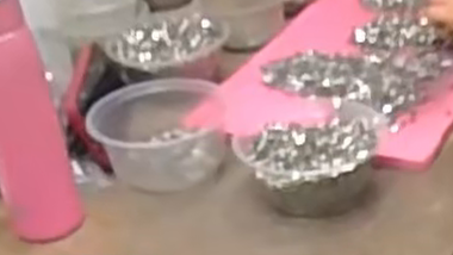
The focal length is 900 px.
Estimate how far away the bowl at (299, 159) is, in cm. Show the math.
Edge pixels: (231, 147), (377, 147)
Actual span ≈ 13.3 cm
Apparent span = 377 - 231 = 146 px
Distance = focal length * actual span / apparent span = 900 * 13.3 / 146 = 82.0 cm
